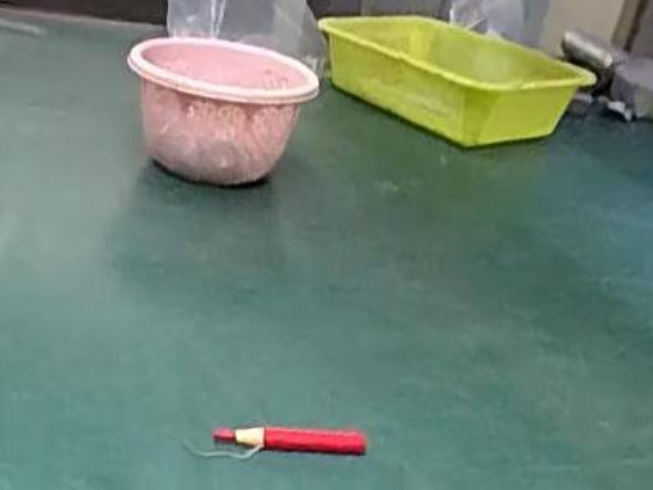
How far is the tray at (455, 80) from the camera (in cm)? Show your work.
Opposite edges: (318, 24), (567, 108)
True size ≈ 29.1 cm
Size in the image = √((567 − 318)² + (108 − 24)²) = 263 px
Focal length ≈ 910 px
Distance = focal length × true size / size in the image = 910 × 29.1 / 263 = 100.7 cm
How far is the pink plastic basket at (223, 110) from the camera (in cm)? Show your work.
Opposite edges: (140, 91), (319, 91)
True size ≈ 14.7 cm
Size in the image = 319 − 140 = 179 px
Distance = focal length × true size / size in the image = 910 × 14.7 / 179 = 74.7 cm
